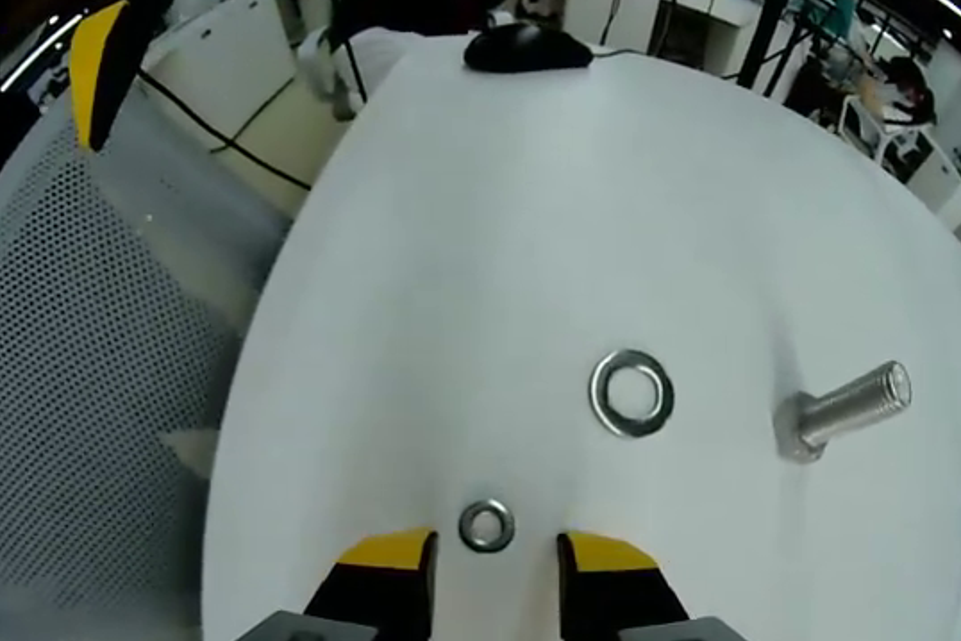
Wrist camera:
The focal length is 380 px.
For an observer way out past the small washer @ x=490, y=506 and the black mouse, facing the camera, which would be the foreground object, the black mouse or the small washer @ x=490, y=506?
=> the black mouse
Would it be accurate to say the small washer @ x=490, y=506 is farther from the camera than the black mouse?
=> no
